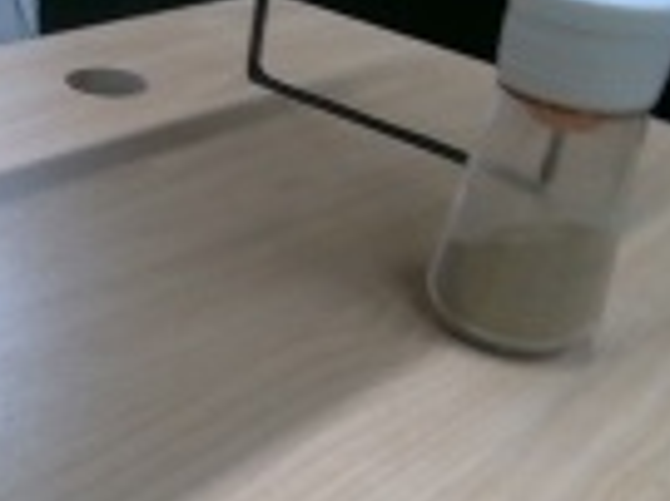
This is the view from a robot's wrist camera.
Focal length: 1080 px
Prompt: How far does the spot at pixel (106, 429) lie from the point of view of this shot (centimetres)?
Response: Close to 33.3 centimetres.

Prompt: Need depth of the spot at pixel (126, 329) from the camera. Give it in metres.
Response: Approximately 0.387 metres.

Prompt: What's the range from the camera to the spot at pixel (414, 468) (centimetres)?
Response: About 34.5 centimetres from the camera.

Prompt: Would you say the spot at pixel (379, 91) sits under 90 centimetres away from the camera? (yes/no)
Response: Yes.

